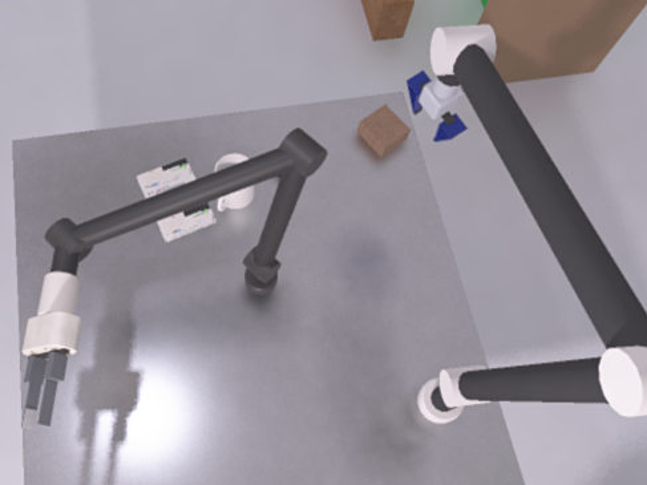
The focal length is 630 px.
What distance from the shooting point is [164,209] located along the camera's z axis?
1048mm

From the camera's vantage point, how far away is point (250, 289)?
1.395 metres

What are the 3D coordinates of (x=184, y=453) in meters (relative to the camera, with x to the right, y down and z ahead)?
(-0.286, 0.431, 1.258)

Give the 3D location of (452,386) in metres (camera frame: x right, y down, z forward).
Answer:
(0.234, 0.263, 1.160)

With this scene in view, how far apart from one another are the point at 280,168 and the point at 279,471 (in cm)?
63.3

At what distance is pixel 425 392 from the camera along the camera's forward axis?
4.371 ft

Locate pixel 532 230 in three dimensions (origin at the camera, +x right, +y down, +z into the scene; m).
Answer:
(0.786, -0.045, 2.431)

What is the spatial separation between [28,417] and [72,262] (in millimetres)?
262

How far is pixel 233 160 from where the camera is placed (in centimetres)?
145.4

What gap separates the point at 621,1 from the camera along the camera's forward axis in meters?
2.370

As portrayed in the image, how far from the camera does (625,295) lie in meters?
0.699

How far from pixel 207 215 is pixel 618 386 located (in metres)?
1.003

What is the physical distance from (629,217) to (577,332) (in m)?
0.548

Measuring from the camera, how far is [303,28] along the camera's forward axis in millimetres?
2702

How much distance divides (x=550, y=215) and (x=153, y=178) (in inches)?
38.98

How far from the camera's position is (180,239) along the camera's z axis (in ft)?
4.734

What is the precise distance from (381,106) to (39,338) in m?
0.996

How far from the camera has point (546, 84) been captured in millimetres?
2722
